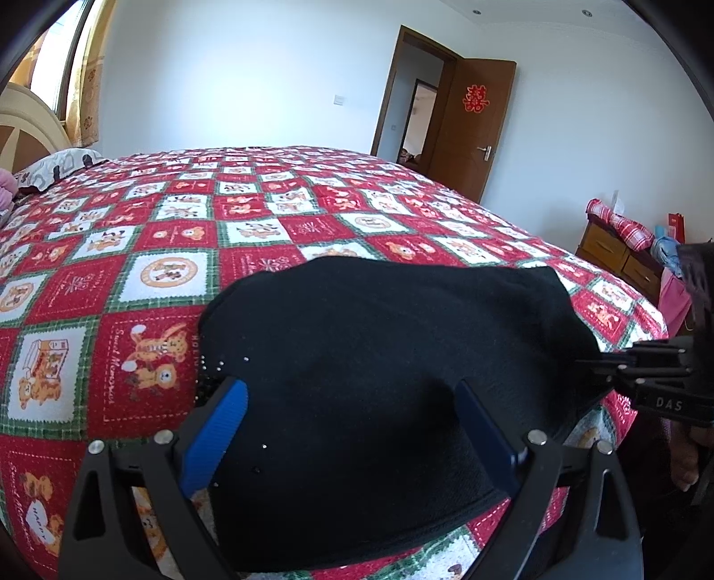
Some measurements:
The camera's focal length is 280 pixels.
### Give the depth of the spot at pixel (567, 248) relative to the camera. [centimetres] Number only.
163.7

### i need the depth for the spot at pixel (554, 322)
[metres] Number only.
0.161

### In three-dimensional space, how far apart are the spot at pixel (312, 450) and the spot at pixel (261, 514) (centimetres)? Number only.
3.4

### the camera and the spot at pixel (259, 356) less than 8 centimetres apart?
No

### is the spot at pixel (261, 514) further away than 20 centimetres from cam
No

